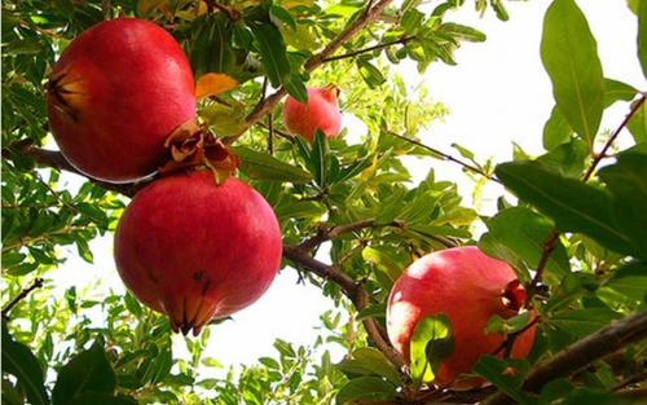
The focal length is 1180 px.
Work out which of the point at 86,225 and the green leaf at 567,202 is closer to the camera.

green leaf at 567,202

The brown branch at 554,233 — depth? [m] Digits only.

0.561

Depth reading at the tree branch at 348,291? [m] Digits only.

0.898

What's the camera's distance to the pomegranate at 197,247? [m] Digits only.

0.595

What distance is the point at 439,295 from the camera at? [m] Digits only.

0.647

